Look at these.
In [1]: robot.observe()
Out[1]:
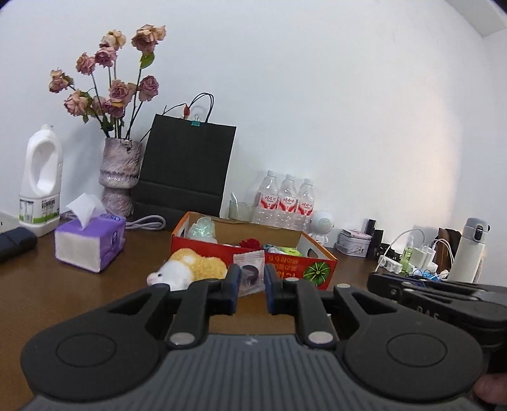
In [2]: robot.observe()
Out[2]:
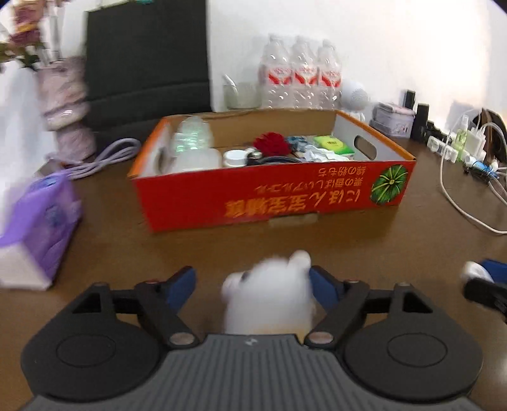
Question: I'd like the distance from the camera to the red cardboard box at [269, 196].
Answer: 234 millimetres

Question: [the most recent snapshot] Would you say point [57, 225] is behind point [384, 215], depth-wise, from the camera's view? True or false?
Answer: false

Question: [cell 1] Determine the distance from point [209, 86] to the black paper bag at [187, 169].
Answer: 310 millimetres

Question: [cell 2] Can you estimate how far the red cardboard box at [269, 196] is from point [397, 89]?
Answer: 614 millimetres

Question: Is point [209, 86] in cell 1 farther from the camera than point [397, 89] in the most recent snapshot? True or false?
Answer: true

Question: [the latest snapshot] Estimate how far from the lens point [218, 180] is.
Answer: 211 millimetres

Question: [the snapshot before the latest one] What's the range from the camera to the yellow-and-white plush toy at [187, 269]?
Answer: 340 millimetres

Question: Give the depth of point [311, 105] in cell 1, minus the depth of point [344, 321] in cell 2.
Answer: 683 millimetres

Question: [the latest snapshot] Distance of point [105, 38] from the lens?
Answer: 283 millimetres

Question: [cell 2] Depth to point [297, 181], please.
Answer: 228 millimetres

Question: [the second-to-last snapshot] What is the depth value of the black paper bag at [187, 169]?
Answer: 637 millimetres

